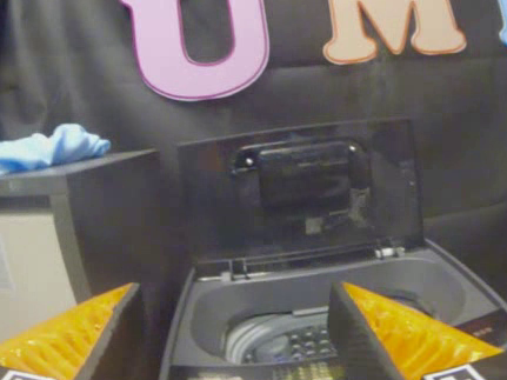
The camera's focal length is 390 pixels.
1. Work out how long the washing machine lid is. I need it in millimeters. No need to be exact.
342 mm
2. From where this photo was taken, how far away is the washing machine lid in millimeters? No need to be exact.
531 mm
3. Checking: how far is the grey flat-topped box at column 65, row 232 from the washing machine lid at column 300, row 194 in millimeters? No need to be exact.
355 mm
